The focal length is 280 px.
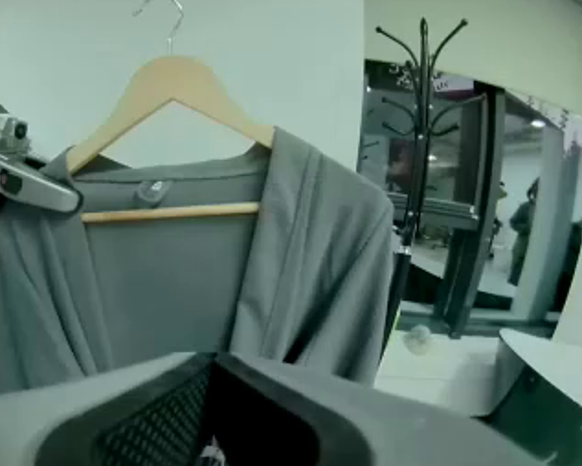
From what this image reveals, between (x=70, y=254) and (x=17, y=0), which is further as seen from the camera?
(x=17, y=0)

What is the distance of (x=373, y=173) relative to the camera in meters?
1.383

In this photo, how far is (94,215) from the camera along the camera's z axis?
0.751 ft

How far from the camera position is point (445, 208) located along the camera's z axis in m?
1.410

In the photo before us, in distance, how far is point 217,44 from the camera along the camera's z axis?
0.900 metres

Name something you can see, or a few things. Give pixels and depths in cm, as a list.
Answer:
- garment (175, 276): 25.3 cm

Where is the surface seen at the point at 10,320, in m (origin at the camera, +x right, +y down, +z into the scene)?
(-0.291, 0.105, 0.195)

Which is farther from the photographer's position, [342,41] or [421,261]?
[421,261]

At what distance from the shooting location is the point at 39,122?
2.793ft

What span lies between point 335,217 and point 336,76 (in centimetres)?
88.4

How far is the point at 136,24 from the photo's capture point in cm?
82.9

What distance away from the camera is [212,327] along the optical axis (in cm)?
26.2

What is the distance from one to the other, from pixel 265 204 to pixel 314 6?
41.99 inches

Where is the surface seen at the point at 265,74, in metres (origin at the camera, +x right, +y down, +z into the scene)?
(-0.073, -0.591, 0.943)

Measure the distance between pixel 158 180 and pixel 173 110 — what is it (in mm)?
874

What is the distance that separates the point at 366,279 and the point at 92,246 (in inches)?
11.38

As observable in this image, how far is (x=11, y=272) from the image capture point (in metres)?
0.195
